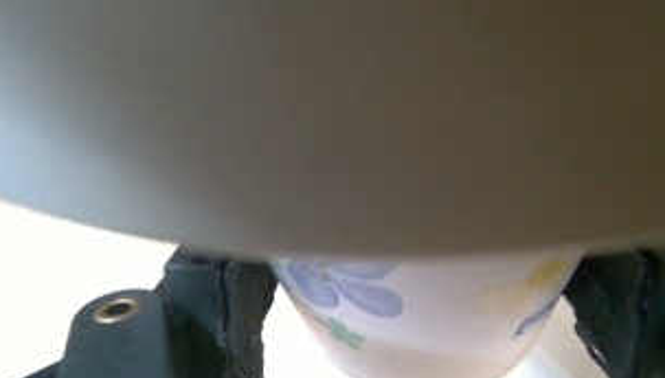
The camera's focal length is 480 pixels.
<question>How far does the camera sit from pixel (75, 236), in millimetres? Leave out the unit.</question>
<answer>276</answer>
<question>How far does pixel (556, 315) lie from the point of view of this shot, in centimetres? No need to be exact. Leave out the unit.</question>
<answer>20</answer>
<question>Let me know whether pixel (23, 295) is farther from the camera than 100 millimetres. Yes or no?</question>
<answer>Yes</answer>
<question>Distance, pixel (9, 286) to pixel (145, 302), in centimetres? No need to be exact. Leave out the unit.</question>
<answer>23</answer>
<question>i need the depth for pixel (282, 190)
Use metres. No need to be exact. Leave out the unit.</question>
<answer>0.05</answer>
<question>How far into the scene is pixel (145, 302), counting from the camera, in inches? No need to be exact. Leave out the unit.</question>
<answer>3</answer>
